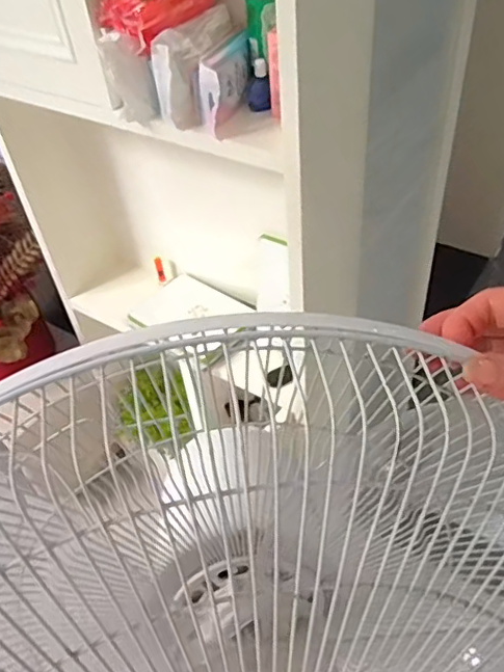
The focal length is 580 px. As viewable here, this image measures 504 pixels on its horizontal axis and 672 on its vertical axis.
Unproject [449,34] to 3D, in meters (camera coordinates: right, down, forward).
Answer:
(0.317, -0.484, 0.904)

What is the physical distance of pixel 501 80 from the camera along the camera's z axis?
183.3 cm

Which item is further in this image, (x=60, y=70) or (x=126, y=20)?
(x=60, y=70)

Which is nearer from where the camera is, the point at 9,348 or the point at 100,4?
the point at 100,4

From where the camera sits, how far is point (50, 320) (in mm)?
1371

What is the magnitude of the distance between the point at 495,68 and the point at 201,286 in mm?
1364

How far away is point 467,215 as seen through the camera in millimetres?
2051

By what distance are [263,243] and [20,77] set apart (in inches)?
16.91

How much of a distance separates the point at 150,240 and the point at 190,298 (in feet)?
0.542

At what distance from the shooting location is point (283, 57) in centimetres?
55.9

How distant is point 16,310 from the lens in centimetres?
117.6

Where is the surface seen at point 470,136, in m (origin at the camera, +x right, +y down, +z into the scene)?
(0.749, -0.686, 1.937)

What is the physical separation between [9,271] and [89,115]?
0.507 m

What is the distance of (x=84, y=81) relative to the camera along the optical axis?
29.45 inches

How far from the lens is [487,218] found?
2041mm

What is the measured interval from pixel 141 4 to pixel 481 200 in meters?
1.681

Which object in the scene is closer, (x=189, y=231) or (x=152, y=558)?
(x=152, y=558)

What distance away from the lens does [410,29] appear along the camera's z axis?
2.675 ft

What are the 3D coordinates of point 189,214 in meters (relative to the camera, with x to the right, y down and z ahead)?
(-0.117, -0.231, 1.096)

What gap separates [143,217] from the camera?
1.146m

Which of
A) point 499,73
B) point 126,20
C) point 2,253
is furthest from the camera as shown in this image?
point 499,73

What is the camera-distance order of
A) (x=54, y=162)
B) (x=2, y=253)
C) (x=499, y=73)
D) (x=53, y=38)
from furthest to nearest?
(x=499, y=73)
(x=2, y=253)
(x=54, y=162)
(x=53, y=38)

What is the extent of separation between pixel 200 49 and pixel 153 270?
22.79 inches
